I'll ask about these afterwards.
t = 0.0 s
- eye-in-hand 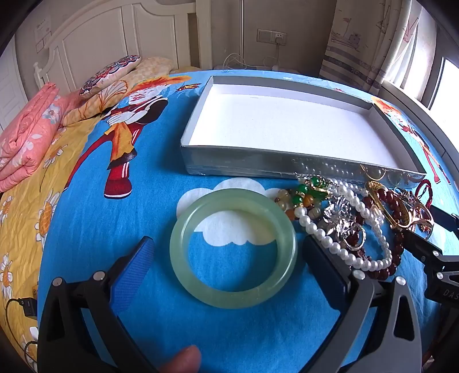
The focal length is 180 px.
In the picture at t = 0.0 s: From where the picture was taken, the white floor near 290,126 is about 19.1 centimetres away.
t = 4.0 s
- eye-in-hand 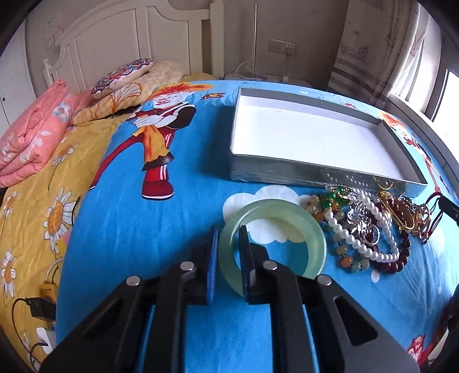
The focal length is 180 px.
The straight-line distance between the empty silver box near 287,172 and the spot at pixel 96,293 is 19.6 centimetres.
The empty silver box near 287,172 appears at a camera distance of 14.9 centimetres.
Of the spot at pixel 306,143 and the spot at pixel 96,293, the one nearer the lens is the spot at pixel 96,293.
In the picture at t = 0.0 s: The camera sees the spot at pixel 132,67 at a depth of 62.1 centimetres.
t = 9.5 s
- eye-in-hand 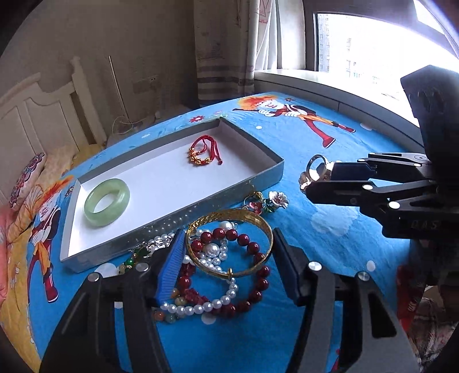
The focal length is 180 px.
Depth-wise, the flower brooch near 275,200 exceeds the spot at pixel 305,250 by 3.0 centimetres.
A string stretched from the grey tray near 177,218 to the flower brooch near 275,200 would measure 10.1 centimetres.
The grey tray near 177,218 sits 16.4 centimetres from the camera.
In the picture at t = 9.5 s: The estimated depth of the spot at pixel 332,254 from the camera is 14.2 centimetres.
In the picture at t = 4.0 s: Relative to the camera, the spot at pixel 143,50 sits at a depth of 73.5 centimetres.
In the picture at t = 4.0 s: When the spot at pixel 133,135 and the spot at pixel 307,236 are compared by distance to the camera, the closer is the spot at pixel 307,236.
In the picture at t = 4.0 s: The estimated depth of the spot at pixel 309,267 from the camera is 10.7 centimetres.
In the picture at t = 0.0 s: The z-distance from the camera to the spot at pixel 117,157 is 16.8 centimetres.
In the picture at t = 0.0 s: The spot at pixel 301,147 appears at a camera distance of 16.8 centimetres.
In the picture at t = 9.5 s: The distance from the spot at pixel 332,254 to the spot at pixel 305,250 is 2.9 centimetres.
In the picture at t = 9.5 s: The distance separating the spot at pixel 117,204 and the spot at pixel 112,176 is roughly 10.1 centimetres.
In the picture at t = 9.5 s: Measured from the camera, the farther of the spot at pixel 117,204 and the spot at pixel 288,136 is the spot at pixel 288,136.
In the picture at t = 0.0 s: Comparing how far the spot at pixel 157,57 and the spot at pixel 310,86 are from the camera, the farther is the spot at pixel 157,57.
